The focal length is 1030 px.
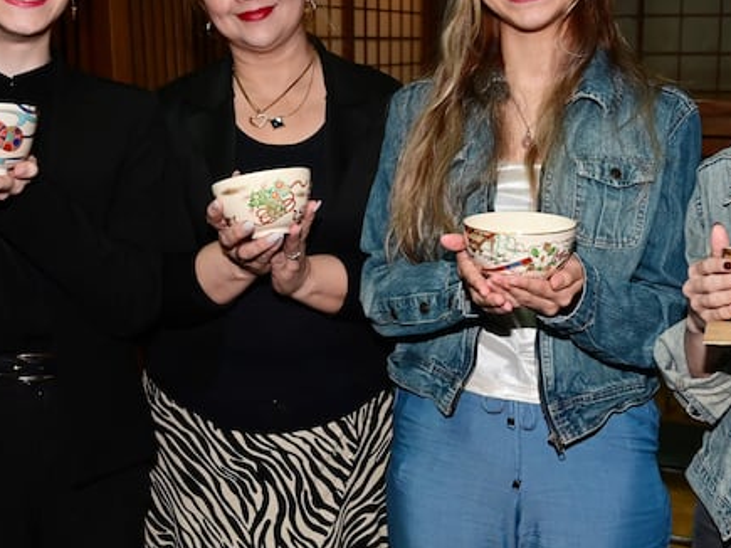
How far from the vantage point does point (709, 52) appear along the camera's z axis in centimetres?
757

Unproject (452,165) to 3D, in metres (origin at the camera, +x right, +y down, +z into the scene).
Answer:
(0.14, -0.17, 1.60)

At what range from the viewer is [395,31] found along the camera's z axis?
749 centimetres

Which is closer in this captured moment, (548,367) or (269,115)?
(548,367)

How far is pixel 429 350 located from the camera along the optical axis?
5.28 ft

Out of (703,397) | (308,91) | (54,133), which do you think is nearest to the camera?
(703,397)

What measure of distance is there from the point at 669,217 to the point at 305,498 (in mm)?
809

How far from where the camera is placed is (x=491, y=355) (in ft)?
5.15

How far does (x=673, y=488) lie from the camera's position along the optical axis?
140 inches

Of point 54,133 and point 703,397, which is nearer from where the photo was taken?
point 703,397

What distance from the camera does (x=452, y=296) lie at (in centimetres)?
153

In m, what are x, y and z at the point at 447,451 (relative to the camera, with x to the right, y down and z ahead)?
(0.13, 0.27, 1.57)

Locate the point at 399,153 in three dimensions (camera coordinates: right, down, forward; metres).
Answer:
(0.06, -0.20, 1.69)

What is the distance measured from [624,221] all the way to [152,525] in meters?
1.01

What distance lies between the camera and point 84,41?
4.05m

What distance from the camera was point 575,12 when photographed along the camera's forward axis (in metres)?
1.62

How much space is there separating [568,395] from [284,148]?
69 centimetres

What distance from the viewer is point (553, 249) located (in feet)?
4.17

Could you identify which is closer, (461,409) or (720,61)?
(461,409)

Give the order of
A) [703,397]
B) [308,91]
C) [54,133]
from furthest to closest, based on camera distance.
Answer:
[308,91], [54,133], [703,397]

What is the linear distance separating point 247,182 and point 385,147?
0.37 m

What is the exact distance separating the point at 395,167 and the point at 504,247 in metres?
0.45

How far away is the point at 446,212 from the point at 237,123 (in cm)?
49
